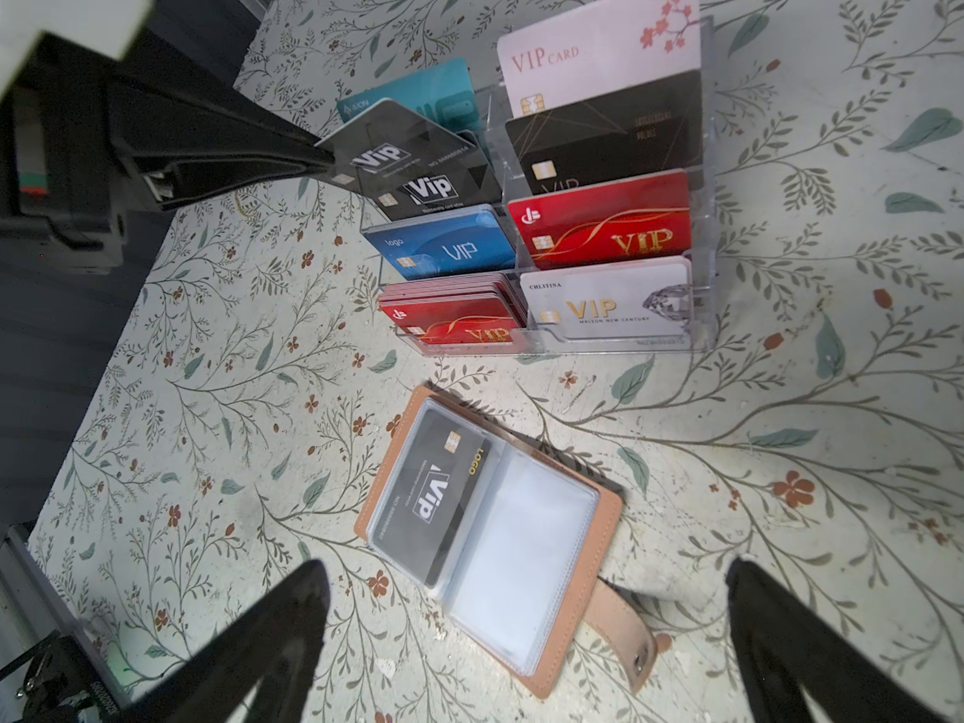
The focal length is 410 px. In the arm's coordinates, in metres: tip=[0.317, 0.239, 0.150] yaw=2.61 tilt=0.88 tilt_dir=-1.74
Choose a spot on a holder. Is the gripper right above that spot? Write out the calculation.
Holder: at (606, 513)
Spot straight below the gripper: (629, 538)
Gap right in the image ≈ -0.010 m
Gap up in the image ≈ 0.013 m
Image right, in the arm's axes = (cos(yaw), sin(yaw)) = (cos(2.61), sin(2.61)) = (-0.862, 0.507)
Image up, in the arm's axes = (-sin(yaw), cos(yaw)) = (-0.507, -0.862)
Move = gap right × image right + gap up × image up = -0.010 × (-0.862, 0.507) + 0.013 × (-0.507, -0.862) = (0.002, -0.016) m
Goal = tip + move = (0.317, 0.239) + (0.002, -0.016) = (0.319, 0.223) m
Length of the move = √(0.002² + (-0.016)²) = 0.016 m
Lined up (within 0.02 m)? 0.016 < 0.02, so yes
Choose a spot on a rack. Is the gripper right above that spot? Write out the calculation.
Rack: at (702, 300)
Spot straight below the gripper: (629, 538)
Gap right in the image ≈ 0.052 m
Gap up in the image ≈ 0.117 m
Image right, in the arm's axes = (cos(yaw), sin(yaw)) = (cos(2.61), sin(2.61)) = (-0.862, 0.507)
Image up, in the arm's axes = (-sin(yaw), cos(yaw)) = (-0.507, -0.862)
Move = gap right × image right + gap up × image up = 0.052 × (-0.862, 0.507) + 0.117 × (-0.507, -0.862) = (-0.104, -0.074) m
Goal = tip + move = (0.317, 0.239) + (-0.104, -0.074) = (0.213, 0.165) m
Length of the move = √((-0.104)² + (-0.074)²) = 0.128 m
Lined up (within 0.02 m)? 0.128 ≥ 0.02, so no
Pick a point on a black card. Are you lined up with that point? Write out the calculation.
Black card: at (404, 140)
Spot straight below the gripper: (629, 538)
Gap right in the image ≈ -0.071 m
Gap up in the image ≈ 0.172 m
Image right, in the arm's axes = (cos(yaw), sin(yaw)) = (cos(2.61), sin(2.61)) = (-0.862, 0.507)
Image up, in the arm's axes = (-sin(yaw), cos(yaw)) = (-0.507, -0.862)
Move = gap right × image right + gap up × image up = -0.071 × (-0.862, 0.507) + 0.172 × (-0.507, -0.862) = (-0.026, -0.184) m
Goal = tip + move = (0.317, 0.239) + (-0.026, -0.184) = (0.291, 0.055) m
Length of the move = √((-0.026)² + (-0.184)²) = 0.186 m
Lined up (within 0.02 m)? 0.186 ≥ 0.02, so no
